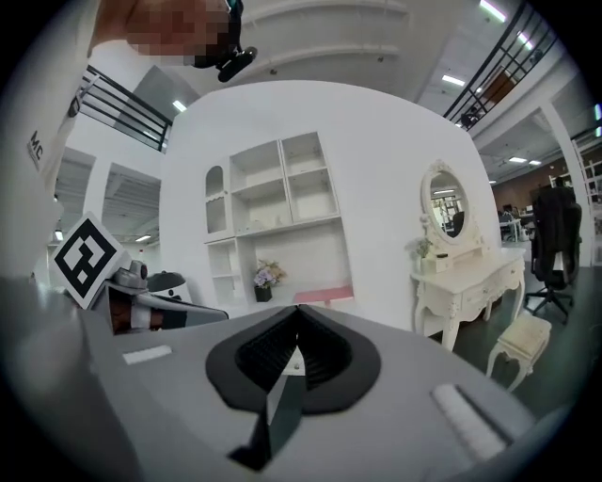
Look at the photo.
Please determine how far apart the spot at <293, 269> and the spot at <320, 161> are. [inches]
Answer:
37.0
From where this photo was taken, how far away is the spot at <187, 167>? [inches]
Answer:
52.2
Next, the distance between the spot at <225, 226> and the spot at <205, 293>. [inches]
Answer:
32.4
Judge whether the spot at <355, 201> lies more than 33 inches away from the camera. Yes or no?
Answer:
Yes.
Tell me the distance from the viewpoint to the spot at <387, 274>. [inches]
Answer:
40.5
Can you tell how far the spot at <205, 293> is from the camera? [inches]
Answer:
48.8
